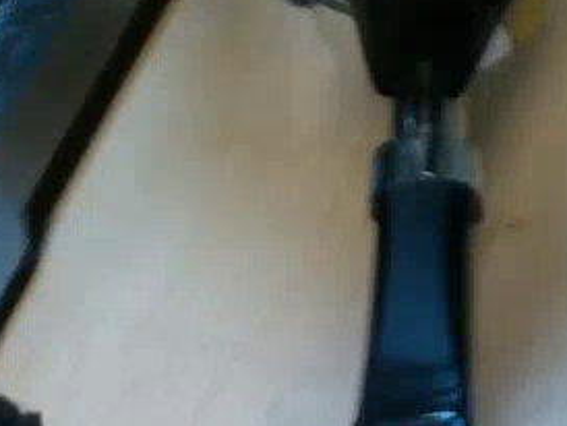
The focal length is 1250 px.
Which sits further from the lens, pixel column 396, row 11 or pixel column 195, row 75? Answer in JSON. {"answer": "pixel column 195, row 75"}
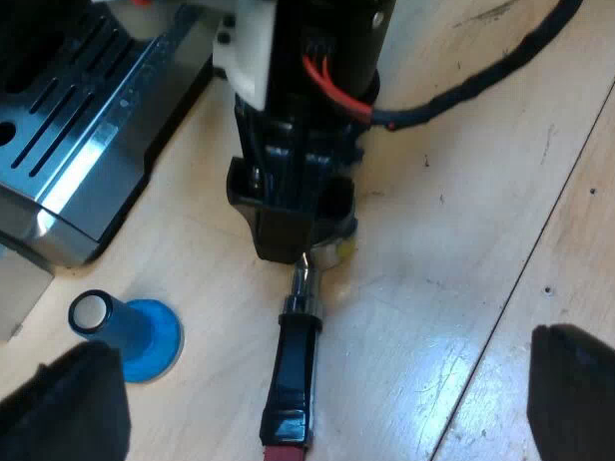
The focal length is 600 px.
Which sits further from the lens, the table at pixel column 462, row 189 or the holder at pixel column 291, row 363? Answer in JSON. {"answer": "table"}
